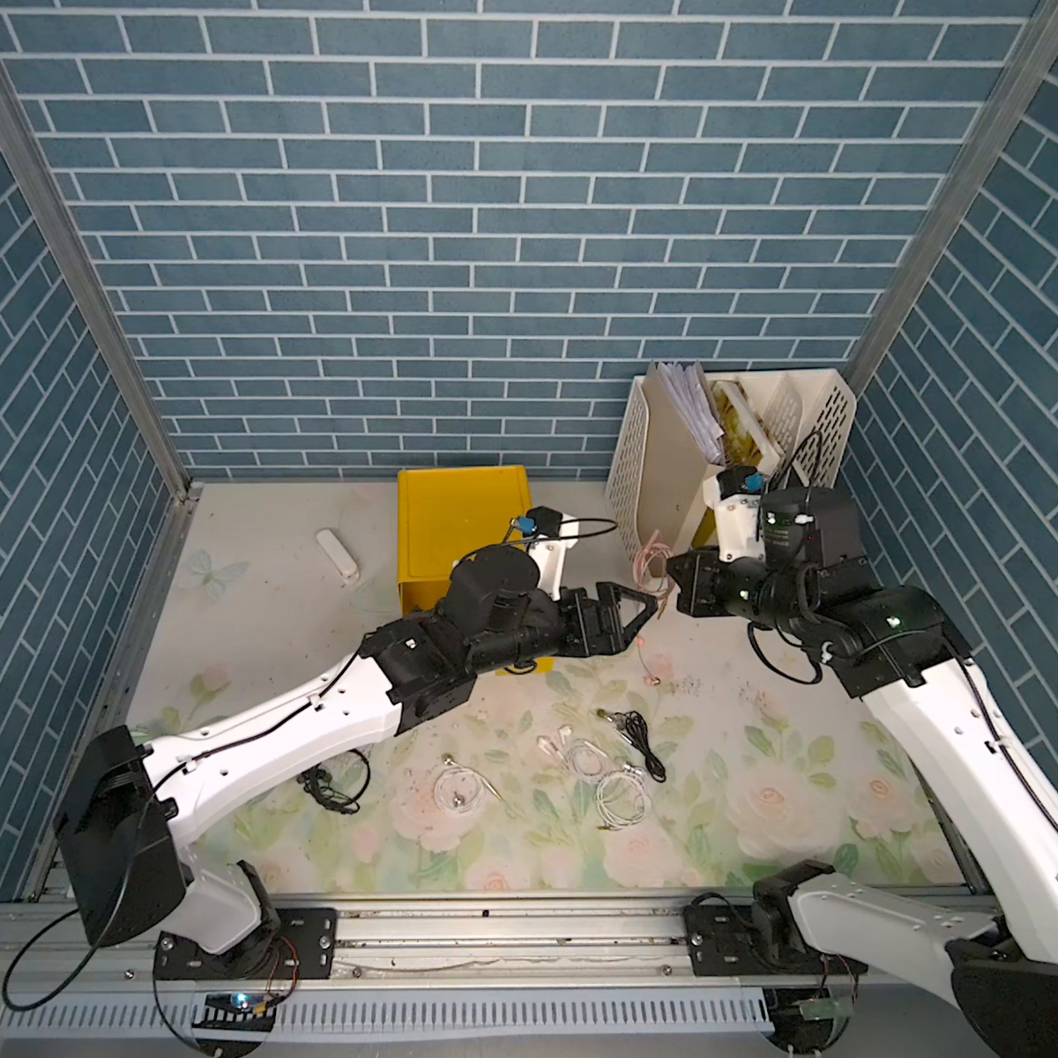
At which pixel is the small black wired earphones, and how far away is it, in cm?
(631, 724), 92.2 cm
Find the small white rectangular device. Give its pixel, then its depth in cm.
(342, 559), 108.3 cm
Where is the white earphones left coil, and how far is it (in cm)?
(457, 788), 86.6 cm
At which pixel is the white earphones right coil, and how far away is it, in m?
(622, 797), 0.858 m
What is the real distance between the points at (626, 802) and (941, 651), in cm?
49.9
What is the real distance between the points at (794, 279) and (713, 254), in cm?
13.8
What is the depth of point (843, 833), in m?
0.842
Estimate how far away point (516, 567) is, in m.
0.543
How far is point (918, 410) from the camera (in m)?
0.952
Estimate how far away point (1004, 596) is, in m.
0.796
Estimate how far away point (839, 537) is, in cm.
50.2
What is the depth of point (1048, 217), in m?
0.744
